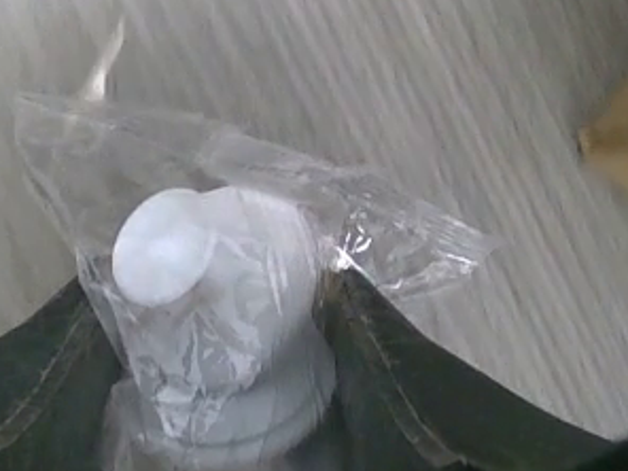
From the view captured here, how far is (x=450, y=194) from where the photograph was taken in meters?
0.18

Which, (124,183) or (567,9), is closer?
(124,183)

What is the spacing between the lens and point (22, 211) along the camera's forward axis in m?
0.15

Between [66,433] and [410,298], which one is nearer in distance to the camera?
[66,433]

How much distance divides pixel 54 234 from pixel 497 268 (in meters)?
0.09

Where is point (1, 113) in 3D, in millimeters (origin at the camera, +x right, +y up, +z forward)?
(-59, 23, 150)

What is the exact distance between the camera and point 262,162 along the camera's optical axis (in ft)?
0.50

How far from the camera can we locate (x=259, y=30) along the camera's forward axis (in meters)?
0.17

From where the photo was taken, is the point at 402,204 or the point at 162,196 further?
the point at 402,204

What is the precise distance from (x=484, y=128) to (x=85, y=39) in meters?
0.09

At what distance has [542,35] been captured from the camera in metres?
0.19

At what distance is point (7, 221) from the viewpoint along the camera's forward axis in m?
0.15

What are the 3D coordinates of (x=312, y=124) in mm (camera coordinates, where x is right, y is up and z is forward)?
(0, 23, 171)

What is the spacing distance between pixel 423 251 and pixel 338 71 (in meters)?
0.04

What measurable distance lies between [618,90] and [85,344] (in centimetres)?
14.3

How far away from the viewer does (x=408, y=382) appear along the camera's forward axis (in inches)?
3.68

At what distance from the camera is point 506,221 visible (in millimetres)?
185

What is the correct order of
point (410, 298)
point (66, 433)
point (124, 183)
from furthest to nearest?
point (410, 298) → point (124, 183) → point (66, 433)

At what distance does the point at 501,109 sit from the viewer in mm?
186

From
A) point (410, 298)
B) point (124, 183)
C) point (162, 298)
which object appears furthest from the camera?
point (410, 298)

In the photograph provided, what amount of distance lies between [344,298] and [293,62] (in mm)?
63

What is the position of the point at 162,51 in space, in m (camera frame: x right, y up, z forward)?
(-0.030, 0.036, 0.161)
